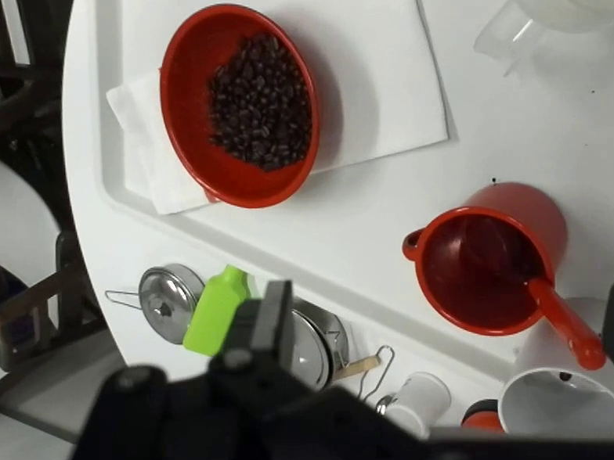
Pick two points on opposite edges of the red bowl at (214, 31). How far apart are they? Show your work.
Actual size ≈ 15.8 cm
Opposite edges: (207, 7), (273, 204)
Size in the image = √((273 − 207)² + (204 − 7)²) = 208 px
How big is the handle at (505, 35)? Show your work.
Actual size ≈ 3.5 cm
Opposite edges: (490, 21), (528, 55)
Size in the image = √((528 − 490)² + (55 − 21)²) = 51 px
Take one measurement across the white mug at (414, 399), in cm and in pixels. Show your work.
Actual size ≈ 4.1 cm
Opposite edges: (400, 389), (439, 417)
Size in the image = √((439 − 400)² + (417 − 389)²) = 48 px
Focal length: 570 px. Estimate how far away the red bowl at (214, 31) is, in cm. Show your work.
Depth = focal length × actual size ÷ size in the image = 570 × 15.8 ÷ 208 = 43.3 cm
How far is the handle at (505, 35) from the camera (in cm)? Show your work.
Depth = focal length × actual size ÷ size in the image = 570 × 3.5 ÷ 51 = 39.1 cm
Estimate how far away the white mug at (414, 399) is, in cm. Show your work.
Depth = focal length × actual size ÷ size in the image = 570 × 4.1 ÷ 48 = 48.7 cm
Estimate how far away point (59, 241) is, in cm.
140.1
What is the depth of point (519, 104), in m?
0.398
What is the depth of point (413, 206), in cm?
46.9
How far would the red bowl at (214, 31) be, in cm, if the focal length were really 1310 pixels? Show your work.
Depth = focal length × actual size ÷ size in the image = 1310 × 15.8 ÷ 208 = 99.5 cm
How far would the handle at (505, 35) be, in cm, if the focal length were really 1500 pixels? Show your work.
Depth = focal length × actual size ÷ size in the image = 1500 × 3.5 ÷ 51 = 102.9 cm
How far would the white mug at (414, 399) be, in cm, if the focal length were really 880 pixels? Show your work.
Depth = focal length × actual size ÷ size in the image = 880 × 4.1 ÷ 48 = 75.2 cm
